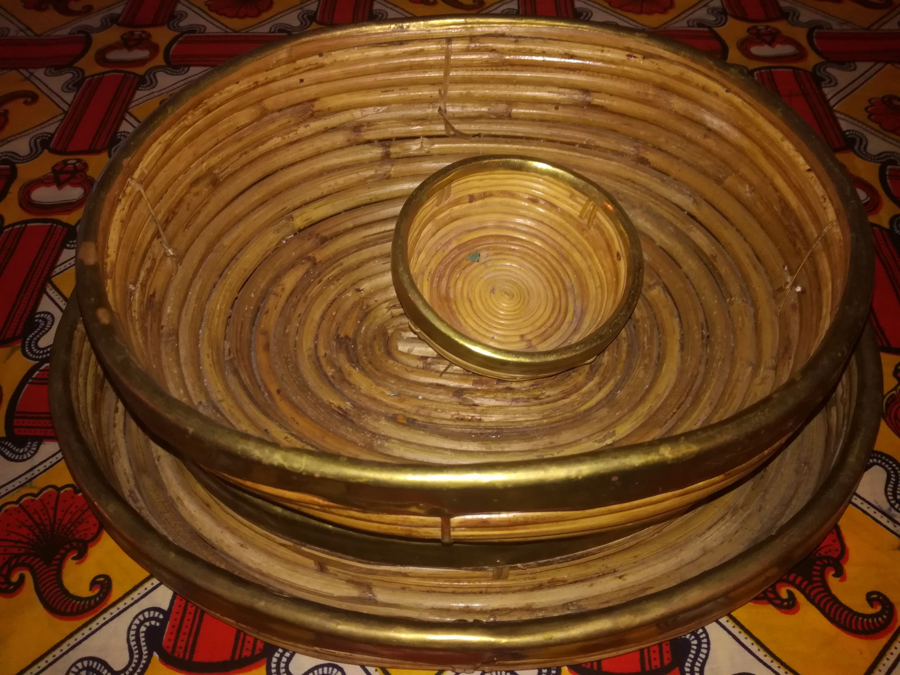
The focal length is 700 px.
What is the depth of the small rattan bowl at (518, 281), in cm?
43.9
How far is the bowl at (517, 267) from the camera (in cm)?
43.9
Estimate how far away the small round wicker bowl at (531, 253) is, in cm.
43.9
